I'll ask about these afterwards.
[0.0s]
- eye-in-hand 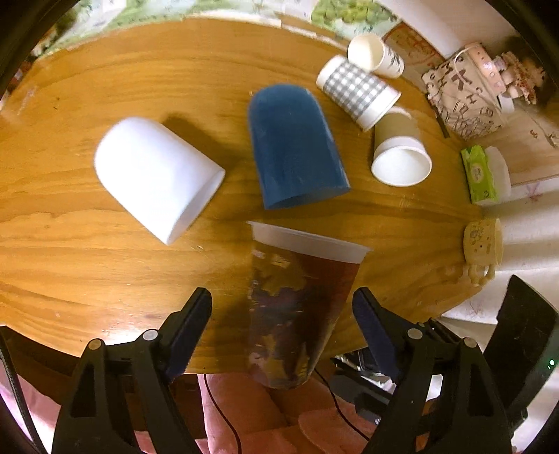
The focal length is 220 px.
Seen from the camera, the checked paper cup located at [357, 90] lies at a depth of 18.1 cm.
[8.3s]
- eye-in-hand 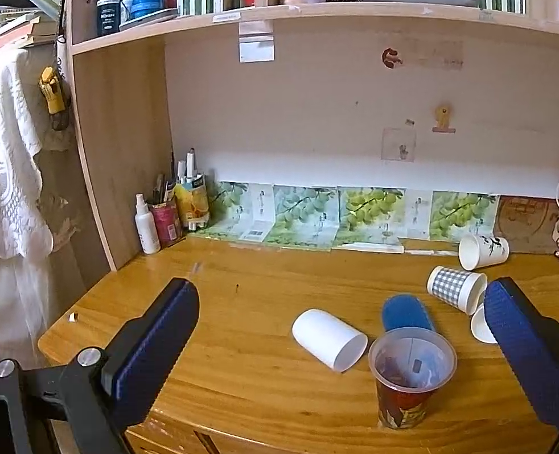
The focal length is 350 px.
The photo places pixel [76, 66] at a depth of 50.3 cm.
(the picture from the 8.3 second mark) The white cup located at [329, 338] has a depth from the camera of 43.4 cm.
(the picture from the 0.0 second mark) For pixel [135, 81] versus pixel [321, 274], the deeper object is pixel [135, 81].
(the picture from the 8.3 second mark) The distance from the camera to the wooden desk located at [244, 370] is 45.8 cm.
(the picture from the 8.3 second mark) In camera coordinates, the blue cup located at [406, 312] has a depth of 45.3 cm.
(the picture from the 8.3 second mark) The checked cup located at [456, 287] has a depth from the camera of 48.8 cm.
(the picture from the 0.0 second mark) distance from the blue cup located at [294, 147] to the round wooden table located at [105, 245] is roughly 17.4 cm
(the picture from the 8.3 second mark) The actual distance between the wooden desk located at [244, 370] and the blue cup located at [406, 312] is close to 23.7 cm.
